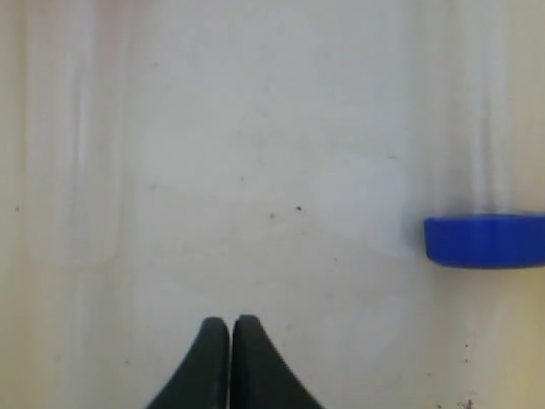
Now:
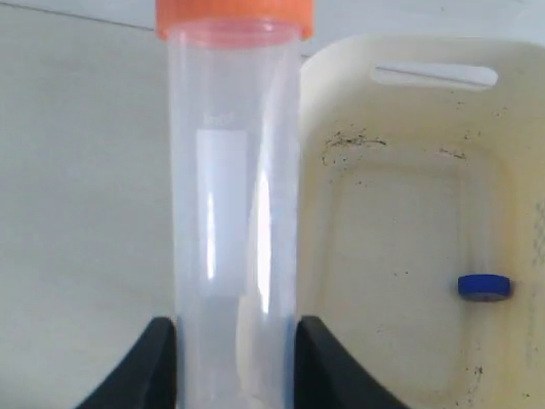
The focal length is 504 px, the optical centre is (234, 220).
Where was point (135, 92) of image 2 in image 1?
out of view
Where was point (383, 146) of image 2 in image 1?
out of view
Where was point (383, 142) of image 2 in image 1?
out of view
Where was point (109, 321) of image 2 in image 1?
out of view
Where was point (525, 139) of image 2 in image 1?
out of view
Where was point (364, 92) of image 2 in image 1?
out of view
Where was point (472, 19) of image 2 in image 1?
out of view
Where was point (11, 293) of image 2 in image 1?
out of view
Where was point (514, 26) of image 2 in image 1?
out of view
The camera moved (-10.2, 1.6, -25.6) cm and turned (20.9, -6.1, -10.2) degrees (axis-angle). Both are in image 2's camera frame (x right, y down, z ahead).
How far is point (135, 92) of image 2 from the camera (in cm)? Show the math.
In image 1: out of view, so can't triangulate
Estimated depth: about 49.5 cm
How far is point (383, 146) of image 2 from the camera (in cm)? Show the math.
In image 1: out of view, so can't triangulate
Estimated depth: about 43.1 cm
